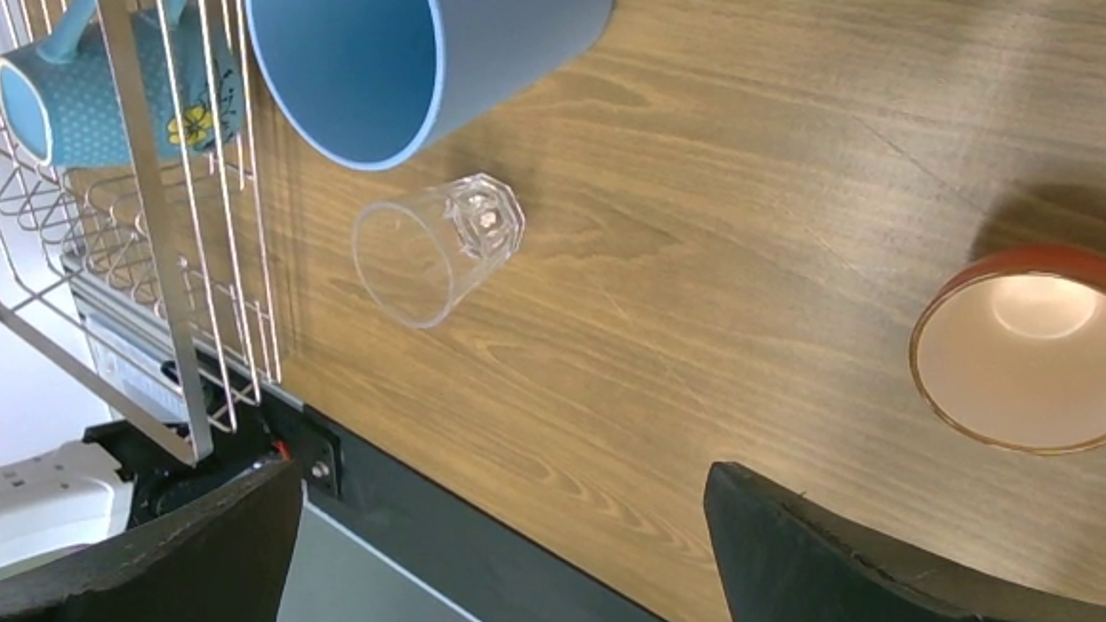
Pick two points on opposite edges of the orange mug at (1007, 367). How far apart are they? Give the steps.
Actual size: about 6.4 cm
Edges: (1007, 250), (1007, 447)
Size in the image = 447 - 250 = 197 px
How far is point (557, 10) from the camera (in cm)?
26.6
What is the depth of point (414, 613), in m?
0.667
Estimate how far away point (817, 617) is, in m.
0.100
